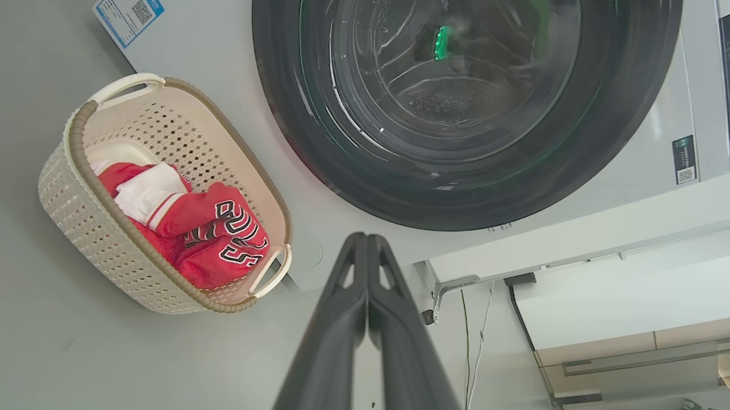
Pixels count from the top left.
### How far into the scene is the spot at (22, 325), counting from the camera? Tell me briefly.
The camera is separated from the spot at (22, 325) by 30.2cm.

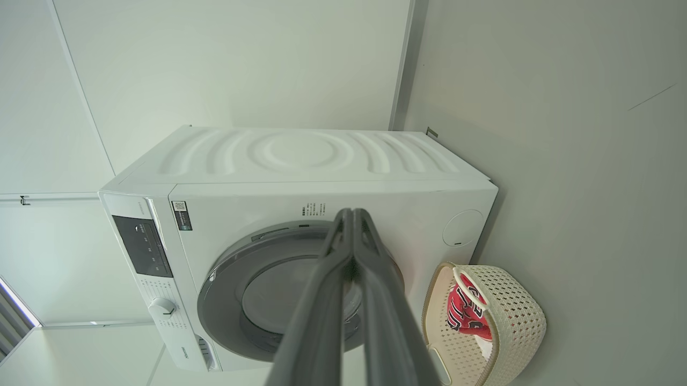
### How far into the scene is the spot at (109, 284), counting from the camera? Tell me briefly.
The camera is separated from the spot at (109, 284) by 127.1cm.

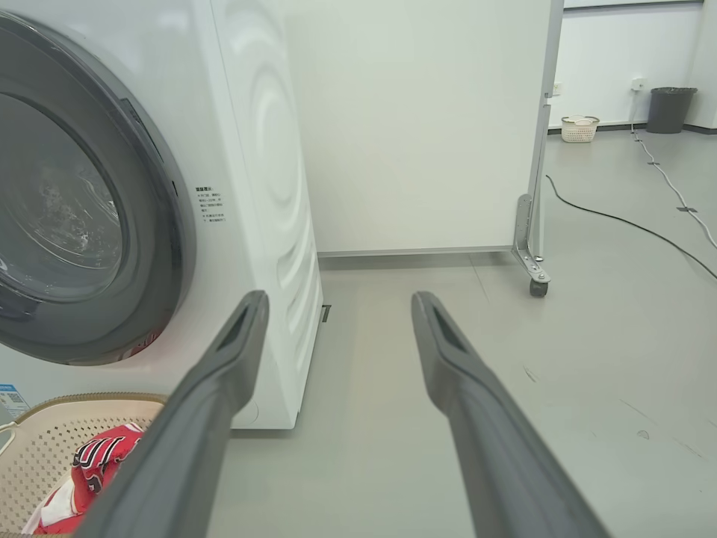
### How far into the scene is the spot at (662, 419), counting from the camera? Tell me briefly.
The camera is separated from the spot at (662, 419) by 50.6cm.

